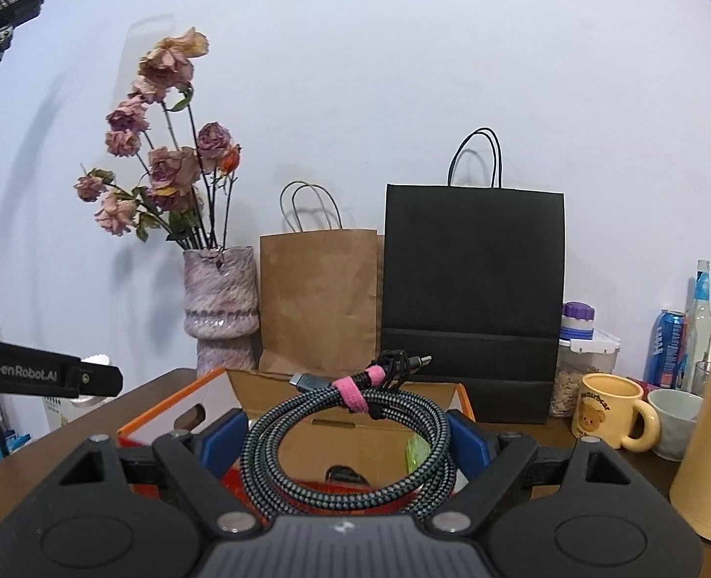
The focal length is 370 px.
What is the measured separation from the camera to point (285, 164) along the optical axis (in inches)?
24.76

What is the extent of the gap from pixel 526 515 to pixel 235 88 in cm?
78.6

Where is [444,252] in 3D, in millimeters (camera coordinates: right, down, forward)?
(119, -50, 480)

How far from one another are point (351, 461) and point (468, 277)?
278 millimetres

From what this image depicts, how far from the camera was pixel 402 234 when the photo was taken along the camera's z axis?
49.2 cm

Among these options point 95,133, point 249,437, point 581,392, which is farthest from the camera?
point 95,133

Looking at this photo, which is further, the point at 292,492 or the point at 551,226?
the point at 551,226

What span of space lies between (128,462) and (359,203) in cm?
57.2

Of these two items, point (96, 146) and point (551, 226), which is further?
point (96, 146)

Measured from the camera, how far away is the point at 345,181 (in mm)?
609

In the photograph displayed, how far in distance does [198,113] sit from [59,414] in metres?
1.05

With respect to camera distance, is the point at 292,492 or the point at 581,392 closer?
the point at 292,492

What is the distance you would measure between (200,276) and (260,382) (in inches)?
7.81

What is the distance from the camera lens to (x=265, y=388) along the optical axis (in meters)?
0.48

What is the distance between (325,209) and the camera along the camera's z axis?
0.62 meters

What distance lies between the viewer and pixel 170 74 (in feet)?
1.13

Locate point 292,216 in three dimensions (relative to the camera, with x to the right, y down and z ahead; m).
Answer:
(-0.111, -0.130, 0.636)

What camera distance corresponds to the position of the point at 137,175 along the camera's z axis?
0.71m

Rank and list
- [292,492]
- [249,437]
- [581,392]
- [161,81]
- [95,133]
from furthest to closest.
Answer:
[95,133]
[581,392]
[161,81]
[249,437]
[292,492]

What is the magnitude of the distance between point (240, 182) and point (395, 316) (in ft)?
1.29

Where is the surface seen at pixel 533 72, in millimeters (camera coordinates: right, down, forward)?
(314, -395, 512)

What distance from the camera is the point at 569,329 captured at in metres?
0.45

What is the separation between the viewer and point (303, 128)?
61.4cm
